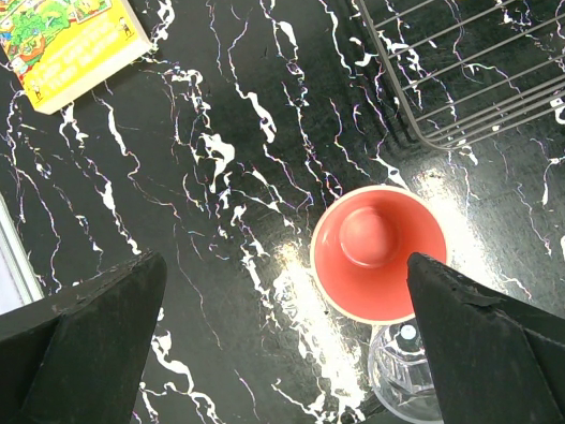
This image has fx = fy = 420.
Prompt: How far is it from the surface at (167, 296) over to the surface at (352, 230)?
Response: Around 194 millimetres.

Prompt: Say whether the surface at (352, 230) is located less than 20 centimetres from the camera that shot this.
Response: No.

